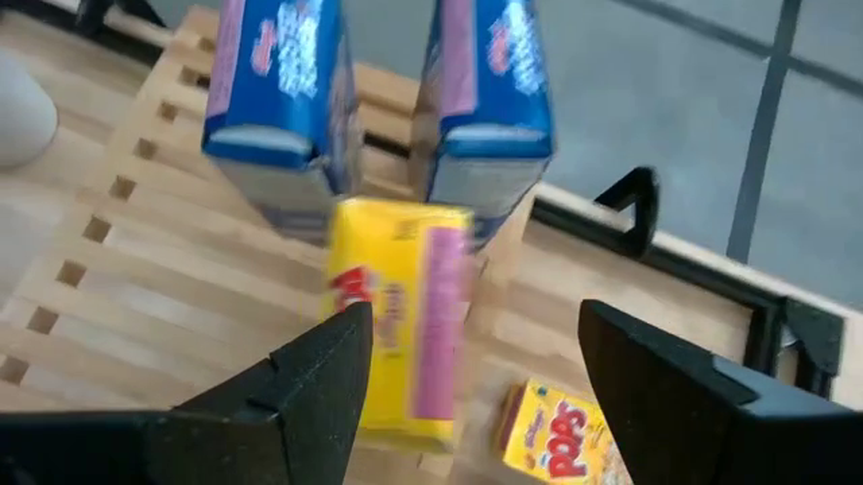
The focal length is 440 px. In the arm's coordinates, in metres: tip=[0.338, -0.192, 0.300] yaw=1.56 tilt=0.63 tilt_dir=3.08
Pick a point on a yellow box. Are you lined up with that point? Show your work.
Yellow box: pixel (398, 317)
Spot straight below the gripper: (447, 344)
Error right in the picture ~ -0.020 m
Error up in the picture ~ 0.002 m
Picture right, in the arm's axes = (cos(yaw), sin(yaw)) = (cos(1.56), sin(1.56)) = (0.011, 1.000)
Picture up, in the arm's axes = (-sin(yaw), cos(yaw)) = (-1.000, 0.011)
Move = error right * picture right + error up * picture up = -0.020 * (0.011, 1.000) + 0.002 * (-1.000, 0.011) = (-0.002, -0.020) m
Goal = tip + move = (0.338, -0.192) + (-0.002, -0.020) = (0.336, -0.212) m
Length of the move = sqrt((-0.002)**2 + (-0.020)**2) = 0.02010 m
Lined up (within 0.02 m)? 0.02010 >= 0.02, so no
